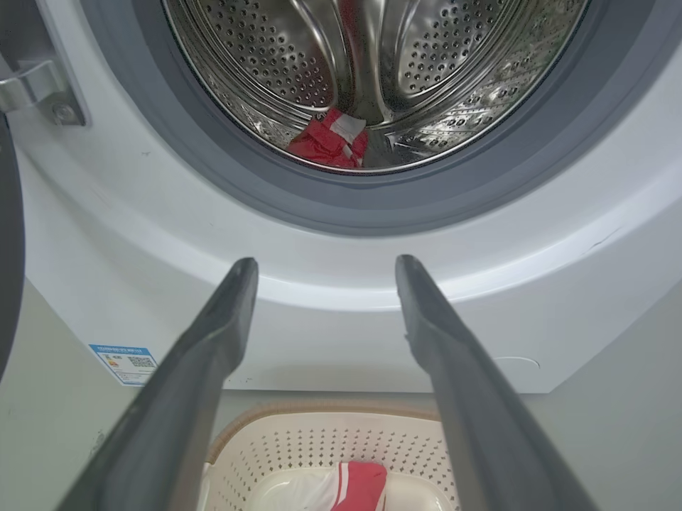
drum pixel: (282, 57)
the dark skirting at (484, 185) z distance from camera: Not in the image
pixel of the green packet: Not found
